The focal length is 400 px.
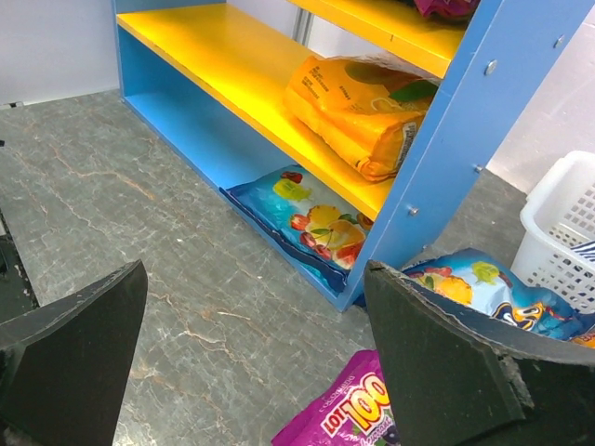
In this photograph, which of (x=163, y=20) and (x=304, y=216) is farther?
(x=163, y=20)

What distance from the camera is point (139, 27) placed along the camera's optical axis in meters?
0.54

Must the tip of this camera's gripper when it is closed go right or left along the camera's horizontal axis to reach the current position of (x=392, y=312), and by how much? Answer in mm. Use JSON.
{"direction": "right", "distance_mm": 44}

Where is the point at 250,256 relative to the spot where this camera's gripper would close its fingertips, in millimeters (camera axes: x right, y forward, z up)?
(-40, 324, -23)

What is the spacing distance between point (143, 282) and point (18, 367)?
0.251 ft

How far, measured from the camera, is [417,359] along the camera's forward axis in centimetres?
10.4

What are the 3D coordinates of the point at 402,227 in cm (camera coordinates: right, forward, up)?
(9.5, 38.1, -0.4)

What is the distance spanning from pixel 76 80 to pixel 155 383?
0.61 metres

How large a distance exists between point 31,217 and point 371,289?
0.45 m

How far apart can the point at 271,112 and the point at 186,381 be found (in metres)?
0.28

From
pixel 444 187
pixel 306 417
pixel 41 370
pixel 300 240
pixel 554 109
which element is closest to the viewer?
pixel 41 370

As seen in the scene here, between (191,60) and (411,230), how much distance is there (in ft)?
1.09

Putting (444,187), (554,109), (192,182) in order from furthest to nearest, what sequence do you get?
(554,109) > (192,182) > (444,187)

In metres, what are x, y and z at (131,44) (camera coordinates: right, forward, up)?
(-0.256, 0.595, 0.276)

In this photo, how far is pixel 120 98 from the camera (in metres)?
0.66

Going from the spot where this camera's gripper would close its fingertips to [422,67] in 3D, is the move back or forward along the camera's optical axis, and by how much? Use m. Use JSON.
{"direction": "forward", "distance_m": 0.126}

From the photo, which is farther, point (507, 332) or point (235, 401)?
point (235, 401)

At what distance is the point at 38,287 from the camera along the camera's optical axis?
382mm

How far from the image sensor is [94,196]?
48.6cm

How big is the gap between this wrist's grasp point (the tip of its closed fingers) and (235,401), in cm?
24.8

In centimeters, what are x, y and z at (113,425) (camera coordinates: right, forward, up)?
(-5.3, 11.1, -5.9)

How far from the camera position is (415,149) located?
0.30m

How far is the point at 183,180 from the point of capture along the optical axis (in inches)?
21.33

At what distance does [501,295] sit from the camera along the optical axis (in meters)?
0.43

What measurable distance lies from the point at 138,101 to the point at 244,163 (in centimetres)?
22.9

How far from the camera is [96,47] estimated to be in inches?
27.11

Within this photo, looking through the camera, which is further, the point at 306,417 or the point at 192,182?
the point at 192,182
